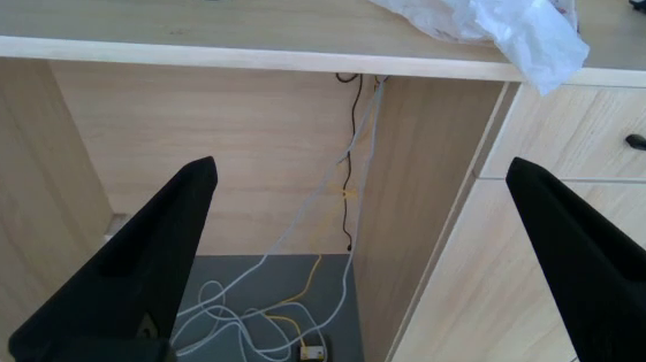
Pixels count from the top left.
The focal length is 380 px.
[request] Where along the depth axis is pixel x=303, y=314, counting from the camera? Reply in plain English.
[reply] Roughly 1.159 m from the viewpoint.
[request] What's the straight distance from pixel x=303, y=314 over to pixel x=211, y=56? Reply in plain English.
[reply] Estimated: 0.973 m.
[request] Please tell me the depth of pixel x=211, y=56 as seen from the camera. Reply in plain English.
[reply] Maybe 0.336 m.
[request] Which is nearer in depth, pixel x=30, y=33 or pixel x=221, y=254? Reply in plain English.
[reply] pixel x=30, y=33
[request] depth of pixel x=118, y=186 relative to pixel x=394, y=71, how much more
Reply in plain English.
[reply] Looks like 0.711 m.
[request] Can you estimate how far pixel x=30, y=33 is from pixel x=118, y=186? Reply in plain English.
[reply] Roughly 0.816 m in a straight line.
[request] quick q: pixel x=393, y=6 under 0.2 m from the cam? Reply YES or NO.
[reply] NO.
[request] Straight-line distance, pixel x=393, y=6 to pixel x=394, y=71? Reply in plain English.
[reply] It's about 0.125 m.
